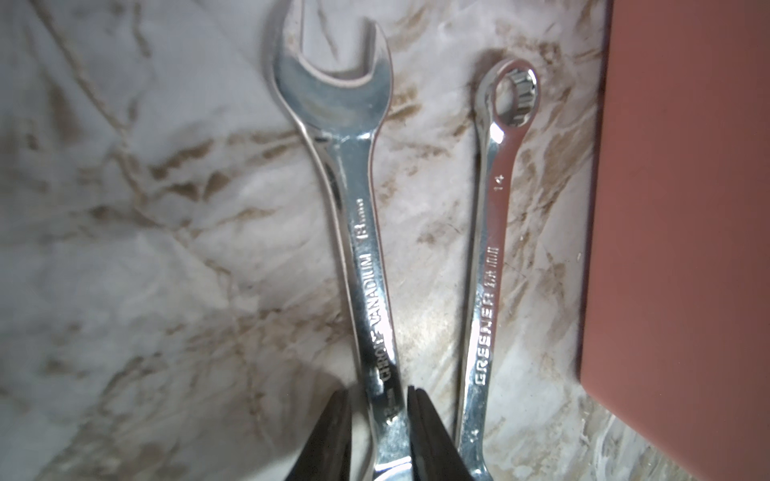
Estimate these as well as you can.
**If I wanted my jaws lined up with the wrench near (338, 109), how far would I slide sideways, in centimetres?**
Left by 1.3cm

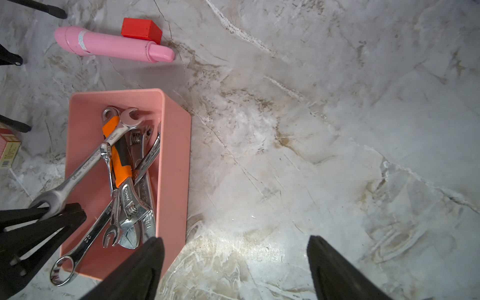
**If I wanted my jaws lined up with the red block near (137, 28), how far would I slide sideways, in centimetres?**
Left by 16.8cm

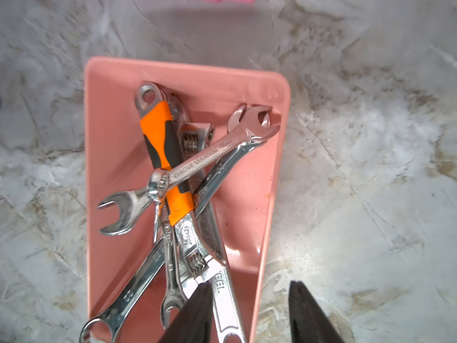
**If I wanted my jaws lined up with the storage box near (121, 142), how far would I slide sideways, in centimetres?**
Left by 12.4cm

